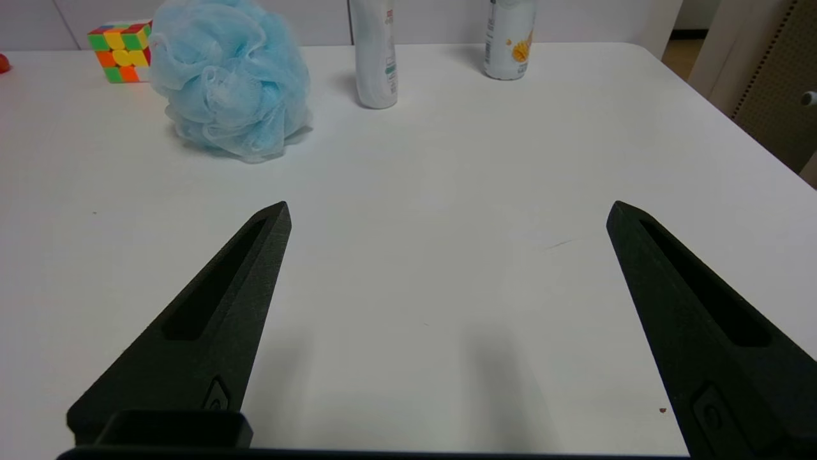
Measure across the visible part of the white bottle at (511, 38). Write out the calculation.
Actual span ≈ 4.9 cm
Edges: (486, 36), (531, 41)
Apparent span = √((531 − 486)² + (41 − 36)²) = 45 px
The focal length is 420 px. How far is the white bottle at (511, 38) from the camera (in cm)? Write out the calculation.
Depth = focal length × actual span ÷ apparent span = 420 × 4.9 ÷ 45 = 45.7 cm
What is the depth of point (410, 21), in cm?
56.1
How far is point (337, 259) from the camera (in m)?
0.267
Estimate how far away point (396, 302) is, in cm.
23.9
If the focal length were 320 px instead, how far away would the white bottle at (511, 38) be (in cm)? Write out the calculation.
Depth = focal length × actual span ÷ apparent span = 320 × 4.9 ÷ 45 = 34.8 cm
